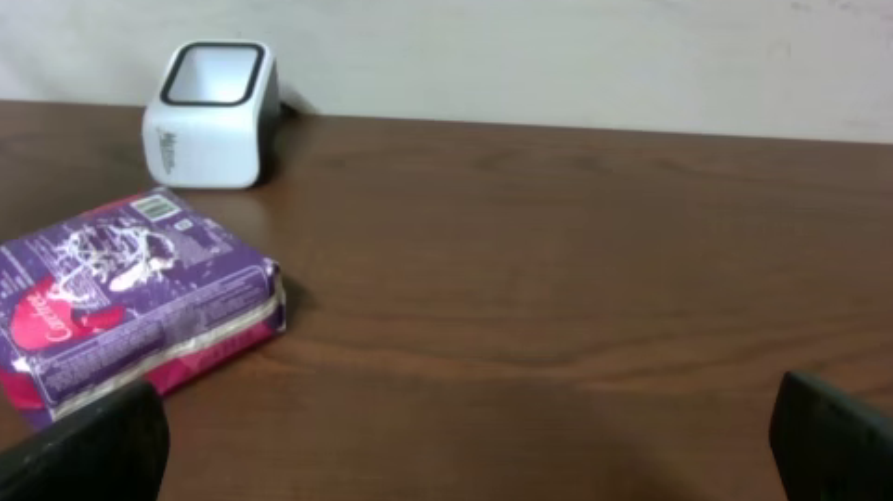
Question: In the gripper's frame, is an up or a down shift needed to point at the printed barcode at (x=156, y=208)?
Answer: down

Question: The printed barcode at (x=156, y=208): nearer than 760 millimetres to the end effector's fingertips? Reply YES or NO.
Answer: YES

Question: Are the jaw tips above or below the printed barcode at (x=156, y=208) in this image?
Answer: below

